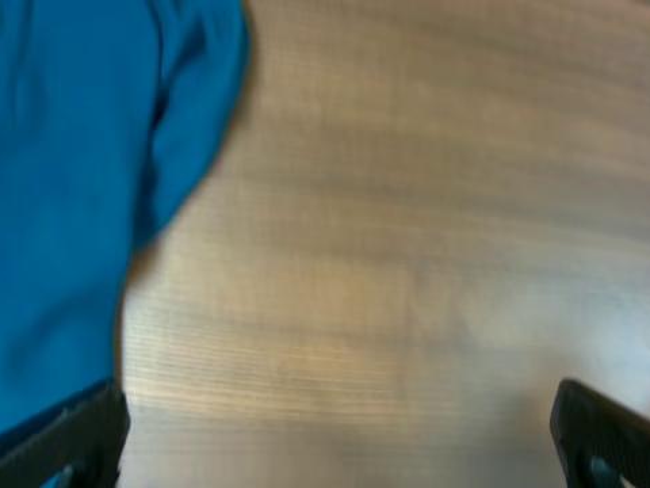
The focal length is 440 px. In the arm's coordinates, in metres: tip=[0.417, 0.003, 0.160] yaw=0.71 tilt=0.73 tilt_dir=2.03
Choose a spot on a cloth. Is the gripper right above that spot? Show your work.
Cloth: pixel (73, 92)
Where the gripper would land: (278, 370)
Gap right in the picture ~ -0.121 m
Gap up in the picture ~ 0.148 m
Picture right, in the arm's axes = (cos(yaw), sin(yaw)) = (cos(0.71), sin(0.71)) = (0.758, 0.652)
Picture up, in the arm's axes = (-sin(yaw), cos(yaw)) = (-0.652, 0.758)
Move = gap right * picture right + gap up * picture up = -0.121 * (0.758, 0.652) + 0.148 * (-0.652, 0.758) = (-0.188, 0.033) m
Goal = tip + move = (0.417, 0.003) + (-0.188, 0.033) = (0.229, 0.036) m
Length of the move = sqrt((-0.188)**2 + 0.033**2) = 0.191 m
Lined up (within 0.02 m)? 0.191 >= 0.02, so no
